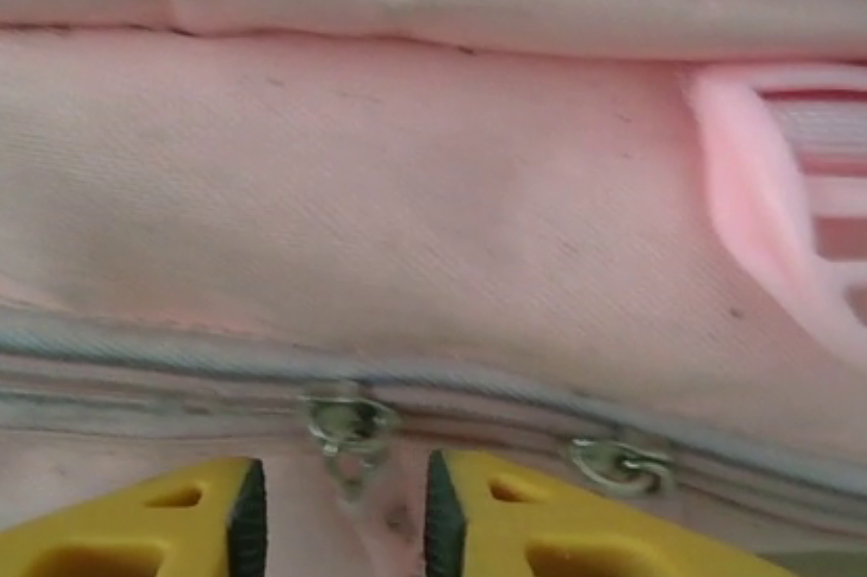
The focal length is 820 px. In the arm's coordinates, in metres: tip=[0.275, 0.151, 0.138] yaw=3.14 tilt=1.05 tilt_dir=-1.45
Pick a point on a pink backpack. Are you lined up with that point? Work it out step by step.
Pink backpack: at (332, 90)
Going straight down, the gripper lands at: (380, 527)
Offset right in the image: about 0.004 m
Offset up in the image: about 0.038 m
Image right, in the arm's axes = (cos(yaw), sin(yaw)) = (cos(3.14), sin(3.14)) = (-1.000, 0.002)
Image up, in the arm's axes = (-sin(yaw), cos(yaw)) = (-0.002, -1.000)
Move = offset right * image right + offset up * image up = 0.004 * (-1.000, 0.002) + 0.038 * (-0.002, -1.000) = (-0.004, -0.038) m
Target = tip + move = (0.275, 0.151) + (-0.004, -0.038) = (0.271, 0.113) m
Distance to move = sqrt((-0.004)^2 + (-0.038)^2) = 0.038 m
Lined up (within 0.02 m)? 0.038 >= 0.02, so no
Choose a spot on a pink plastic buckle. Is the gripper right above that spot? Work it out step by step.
Pink plastic buckle: at (859, 190)
Going straight down, the gripper lands at: (380, 527)
Offset right in the image: about 0.062 m
Offset up in the image: about 0.031 m
Image right, in the arm's axes = (cos(yaw), sin(yaw)) = (cos(3.14), sin(3.14)) = (-1.000, 0.002)
Image up, in the arm's axes = (-sin(yaw), cos(yaw)) = (-0.002, -1.000)
Move = offset right * image right + offset up * image up = 0.062 * (-1.000, 0.002) + 0.031 * (-0.002, -1.000) = (-0.062, -0.031) m
Target = tip + move = (0.275, 0.151) + (-0.062, -0.031) = (0.213, 0.120) m
Distance to move = sqrt((-0.062)^2 + (-0.031)^2) = 0.069 m
Lined up (within 0.02 m)? 0.069 >= 0.02, so no
